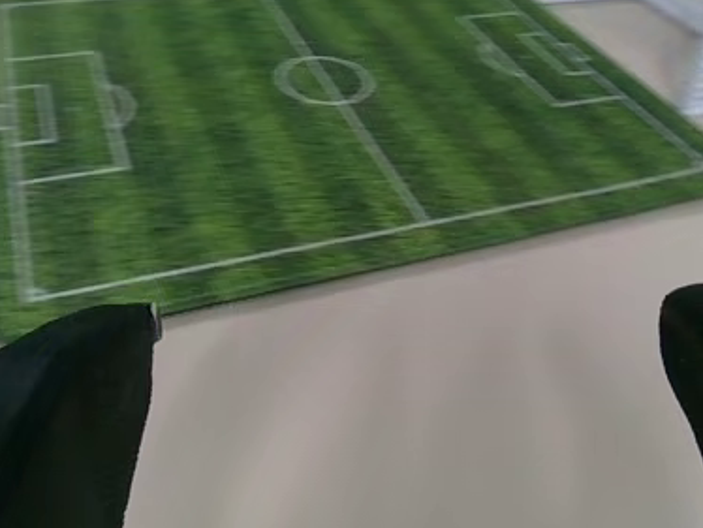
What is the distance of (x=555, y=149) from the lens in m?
0.243

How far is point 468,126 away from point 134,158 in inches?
4.28

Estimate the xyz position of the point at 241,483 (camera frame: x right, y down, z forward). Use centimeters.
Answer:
(-2.1, 4.3, 14.5)

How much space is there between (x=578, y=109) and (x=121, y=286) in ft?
0.560

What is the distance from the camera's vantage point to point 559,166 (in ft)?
0.770

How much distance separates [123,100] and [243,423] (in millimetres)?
140

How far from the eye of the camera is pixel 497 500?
0.142 meters

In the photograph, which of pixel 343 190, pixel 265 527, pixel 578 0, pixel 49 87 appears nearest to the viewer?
pixel 265 527

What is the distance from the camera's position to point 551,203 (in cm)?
21.9

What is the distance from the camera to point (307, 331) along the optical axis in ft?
0.580

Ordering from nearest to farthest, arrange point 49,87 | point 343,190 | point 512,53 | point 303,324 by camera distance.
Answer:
point 303,324 < point 343,190 < point 49,87 < point 512,53

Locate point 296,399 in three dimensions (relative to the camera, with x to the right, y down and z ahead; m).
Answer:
(-0.012, 0.029, 0.161)

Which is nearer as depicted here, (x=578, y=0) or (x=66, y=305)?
(x=66, y=305)

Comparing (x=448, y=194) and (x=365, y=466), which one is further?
(x=448, y=194)

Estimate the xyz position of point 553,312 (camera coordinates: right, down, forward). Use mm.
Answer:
(51, 12, 183)

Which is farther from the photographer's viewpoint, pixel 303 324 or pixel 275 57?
pixel 275 57

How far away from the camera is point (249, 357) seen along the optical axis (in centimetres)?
17.0

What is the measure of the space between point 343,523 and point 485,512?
27 millimetres

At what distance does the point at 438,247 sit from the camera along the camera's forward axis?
0.660 ft

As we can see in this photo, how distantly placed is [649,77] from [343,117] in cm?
12.9

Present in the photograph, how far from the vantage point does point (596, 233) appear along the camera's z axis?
20.9 cm

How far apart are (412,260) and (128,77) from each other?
0.428ft

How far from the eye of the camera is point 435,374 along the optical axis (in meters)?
0.167
